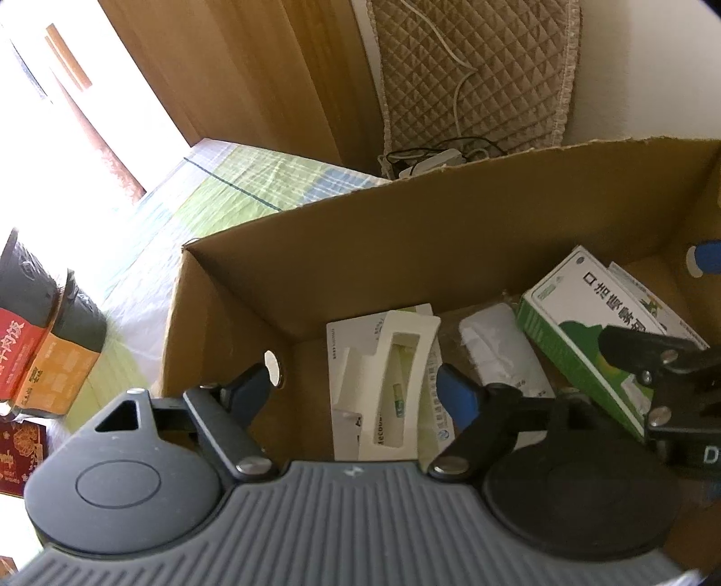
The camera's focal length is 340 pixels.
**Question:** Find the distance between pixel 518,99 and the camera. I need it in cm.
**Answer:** 48.2 cm.

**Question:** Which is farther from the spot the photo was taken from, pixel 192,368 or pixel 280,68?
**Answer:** Pixel 280,68.

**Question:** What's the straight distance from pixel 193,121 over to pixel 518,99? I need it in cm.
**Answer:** 56.2 cm.

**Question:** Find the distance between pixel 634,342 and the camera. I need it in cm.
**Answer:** 9.5 cm.

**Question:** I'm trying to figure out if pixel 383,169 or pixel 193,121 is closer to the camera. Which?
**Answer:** Pixel 193,121.

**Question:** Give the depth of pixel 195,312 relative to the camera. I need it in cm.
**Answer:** 14.0 cm.

